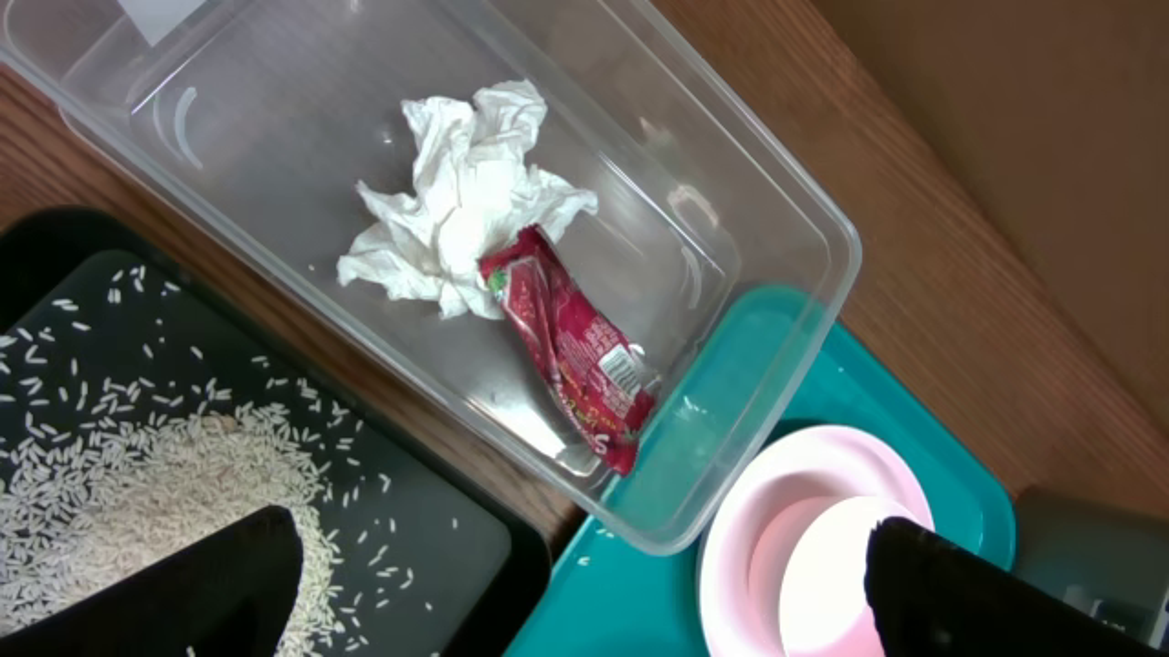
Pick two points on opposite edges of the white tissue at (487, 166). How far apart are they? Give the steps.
Real size ≈ 12.3 cm
Edges: (440, 307), (516, 83)
Apparent size = √((516 − 440)² + (307 − 83)²) = 237 px
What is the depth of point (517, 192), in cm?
29.1
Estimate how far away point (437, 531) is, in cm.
31.0
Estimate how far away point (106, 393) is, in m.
0.262
